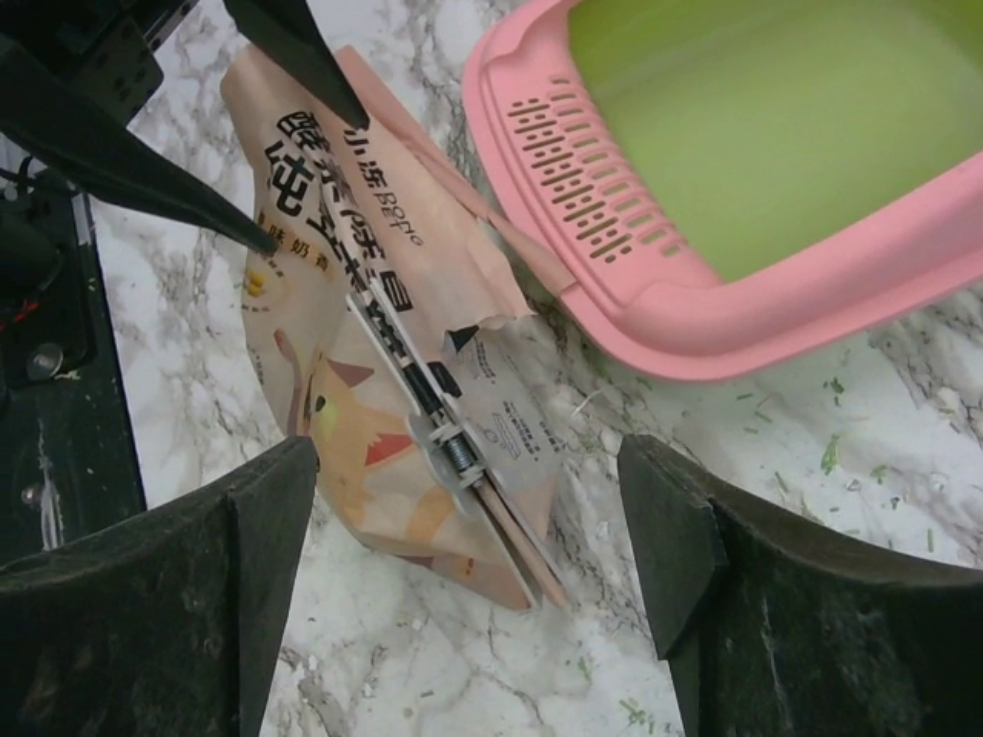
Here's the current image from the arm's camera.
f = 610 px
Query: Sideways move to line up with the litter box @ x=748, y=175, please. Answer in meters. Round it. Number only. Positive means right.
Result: +0.19
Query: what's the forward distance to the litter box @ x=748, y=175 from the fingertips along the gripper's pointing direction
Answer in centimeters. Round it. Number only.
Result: 28
